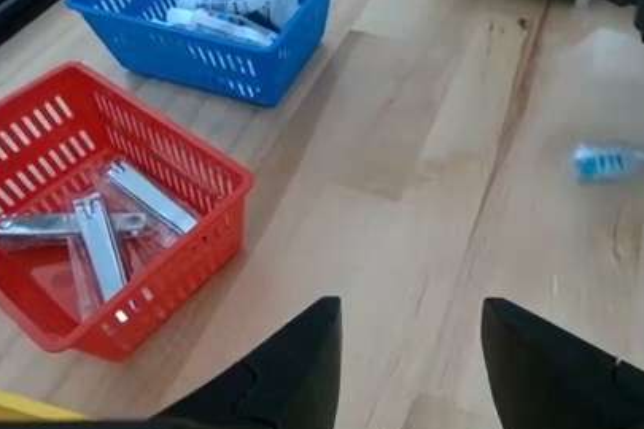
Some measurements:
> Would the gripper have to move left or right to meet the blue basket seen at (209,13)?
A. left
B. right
A.
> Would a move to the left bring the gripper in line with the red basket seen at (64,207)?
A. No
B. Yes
B.
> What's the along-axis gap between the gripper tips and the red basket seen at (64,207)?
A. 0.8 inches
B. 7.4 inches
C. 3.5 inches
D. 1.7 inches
B.
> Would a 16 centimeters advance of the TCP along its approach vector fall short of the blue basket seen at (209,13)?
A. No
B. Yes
B.
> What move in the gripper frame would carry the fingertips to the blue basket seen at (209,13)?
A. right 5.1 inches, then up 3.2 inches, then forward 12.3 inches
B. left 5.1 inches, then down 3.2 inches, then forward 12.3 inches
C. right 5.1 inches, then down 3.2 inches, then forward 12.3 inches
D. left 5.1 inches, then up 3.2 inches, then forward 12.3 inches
D.
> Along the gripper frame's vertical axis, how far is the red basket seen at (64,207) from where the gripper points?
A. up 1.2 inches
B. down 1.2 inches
B.
